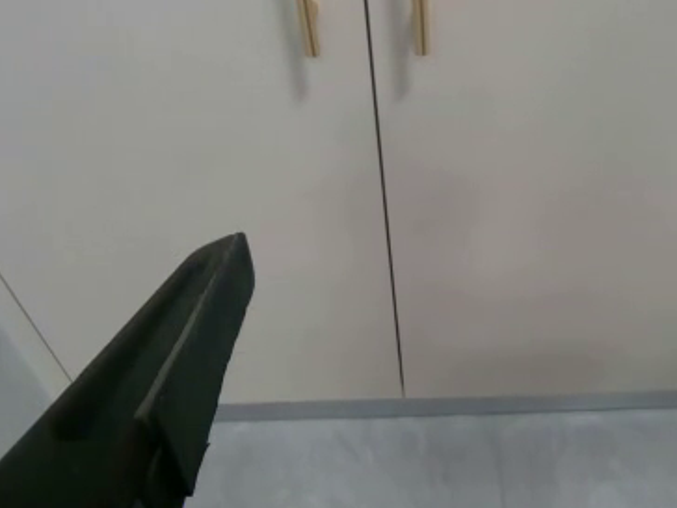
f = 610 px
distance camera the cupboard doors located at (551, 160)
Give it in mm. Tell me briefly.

The range from the camera to the cupboard doors located at (551, 160) is 516mm.

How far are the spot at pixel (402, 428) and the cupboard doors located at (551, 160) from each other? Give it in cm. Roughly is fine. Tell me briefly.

Straight-line distance, the spot at pixel (402, 428) to the cupboard doors located at (551, 160): 47cm.

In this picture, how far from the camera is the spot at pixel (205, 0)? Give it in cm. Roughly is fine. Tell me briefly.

The estimated depth of the spot at pixel (205, 0) from the camera is 47cm.

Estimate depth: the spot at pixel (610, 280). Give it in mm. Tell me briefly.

The camera sees the spot at pixel (610, 280) at a depth of 596mm.

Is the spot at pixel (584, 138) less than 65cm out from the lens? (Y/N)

Y

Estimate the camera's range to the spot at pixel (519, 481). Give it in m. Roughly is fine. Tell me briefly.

Seen from the camera, the spot at pixel (519, 481) lies at a depth of 0.76m.

